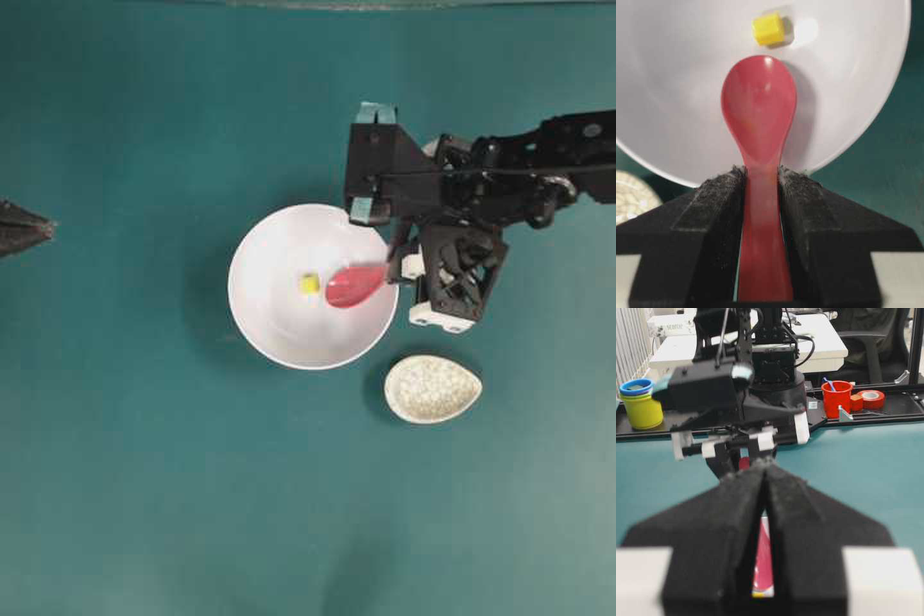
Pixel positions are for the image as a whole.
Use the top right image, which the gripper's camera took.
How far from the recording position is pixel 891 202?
0.253 meters

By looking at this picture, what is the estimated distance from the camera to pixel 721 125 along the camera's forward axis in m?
0.225

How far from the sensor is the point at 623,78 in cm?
20.5

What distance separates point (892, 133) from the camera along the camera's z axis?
248 millimetres

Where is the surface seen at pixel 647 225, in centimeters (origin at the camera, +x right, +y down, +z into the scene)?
(-2.7, 1.5, 9.0)

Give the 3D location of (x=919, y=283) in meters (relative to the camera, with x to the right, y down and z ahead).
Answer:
(0.026, 0.023, 0.073)

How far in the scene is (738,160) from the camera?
20.6 centimetres

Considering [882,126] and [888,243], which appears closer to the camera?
[888,243]

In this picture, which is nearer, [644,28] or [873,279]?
[873,279]

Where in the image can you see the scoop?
(760, 103)

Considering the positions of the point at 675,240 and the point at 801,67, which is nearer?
the point at 675,240

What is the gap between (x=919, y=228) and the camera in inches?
9.99

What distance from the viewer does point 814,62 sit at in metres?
0.231

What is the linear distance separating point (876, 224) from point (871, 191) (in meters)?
0.168

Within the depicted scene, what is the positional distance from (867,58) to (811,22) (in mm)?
46

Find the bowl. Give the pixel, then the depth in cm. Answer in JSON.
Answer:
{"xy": [651, 77], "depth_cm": 21.9}

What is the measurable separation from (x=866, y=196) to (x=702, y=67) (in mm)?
124

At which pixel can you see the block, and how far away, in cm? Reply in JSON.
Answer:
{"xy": [769, 28], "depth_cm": 22.3}

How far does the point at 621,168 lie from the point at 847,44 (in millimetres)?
158

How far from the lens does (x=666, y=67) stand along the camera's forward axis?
22.8cm
